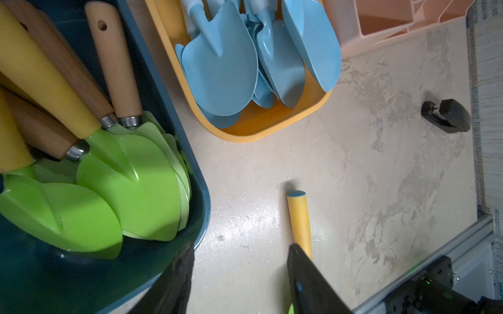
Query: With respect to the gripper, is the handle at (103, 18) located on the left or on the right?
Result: left
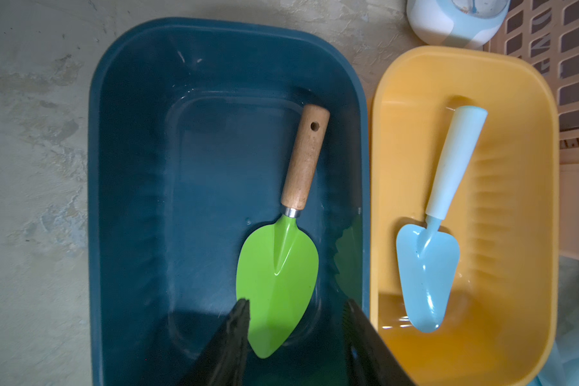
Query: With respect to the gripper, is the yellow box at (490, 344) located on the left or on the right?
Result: right
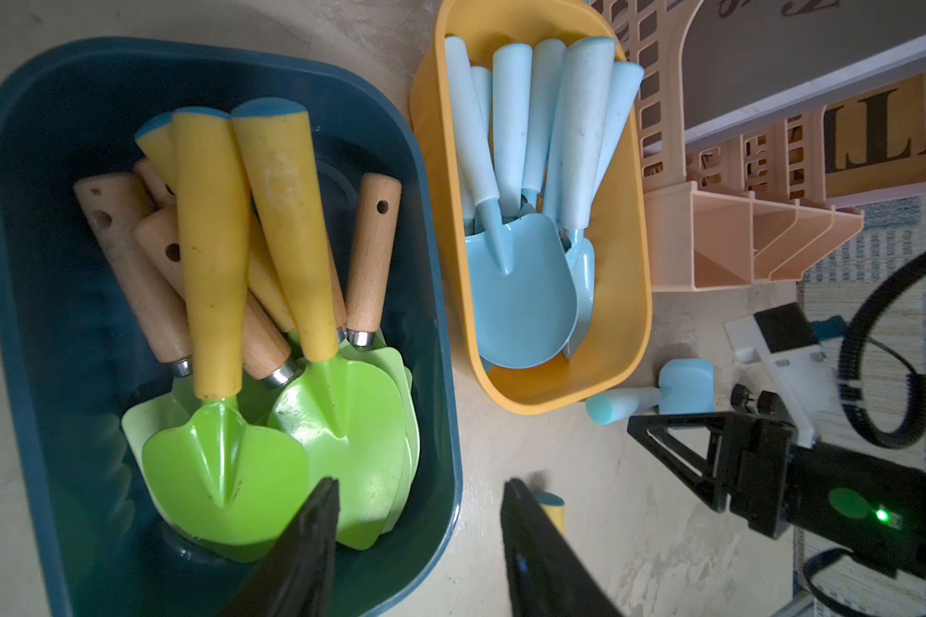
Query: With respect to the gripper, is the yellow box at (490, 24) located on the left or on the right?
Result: right
